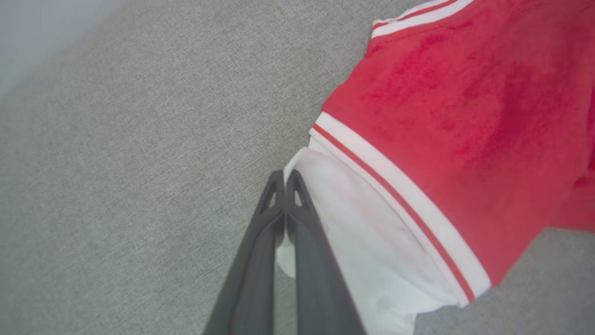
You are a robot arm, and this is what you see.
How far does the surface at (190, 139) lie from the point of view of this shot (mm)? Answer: 170 mm
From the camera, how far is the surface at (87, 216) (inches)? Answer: 6.7 in
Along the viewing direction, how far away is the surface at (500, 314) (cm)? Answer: 13.7 cm
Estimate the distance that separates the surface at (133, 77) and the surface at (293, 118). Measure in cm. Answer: 14.7 cm
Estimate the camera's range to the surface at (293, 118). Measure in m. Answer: 0.163 m
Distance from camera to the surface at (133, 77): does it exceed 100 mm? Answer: yes
